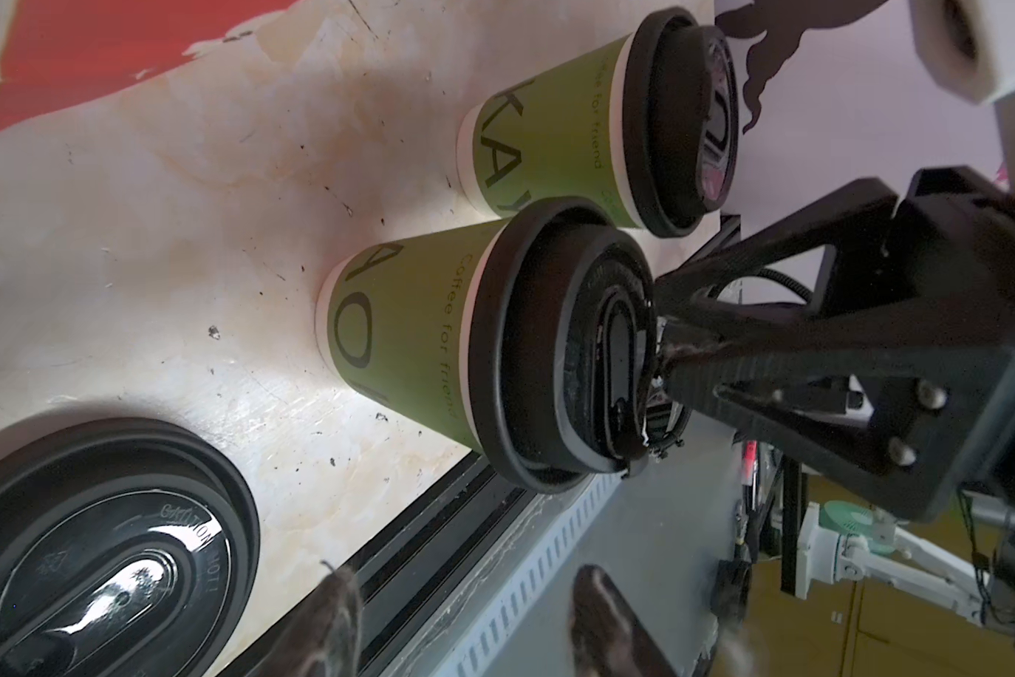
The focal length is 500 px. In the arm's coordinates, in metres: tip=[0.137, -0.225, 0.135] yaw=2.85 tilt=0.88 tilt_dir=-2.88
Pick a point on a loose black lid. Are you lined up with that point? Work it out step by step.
Loose black lid: pixel (77, 595)
Going straight down, the gripper lands at: (220, 465)
Error right in the picture ≈ -0.042 m
Error up in the picture ≈ -0.021 m
Picture right, in the arm's axes = (cos(yaw), sin(yaw)) = (cos(2.85), sin(2.85)) = (-0.958, 0.287)
Picture up, in the arm's axes = (-sin(yaw), cos(yaw)) = (-0.287, -0.958)
Move = error right × picture right + error up × picture up = -0.042 × (-0.958, 0.287) + (-0.021) × (-0.287, -0.958) = (0.046, 0.008) m
Target = tip + move = (0.137, -0.225) + (0.046, 0.008) = (0.183, -0.217) m
Distance to move = √(0.046² + 0.008²) = 0.047 m
Lined up (within 0.02 m)? 0.047 ≥ 0.02, so no
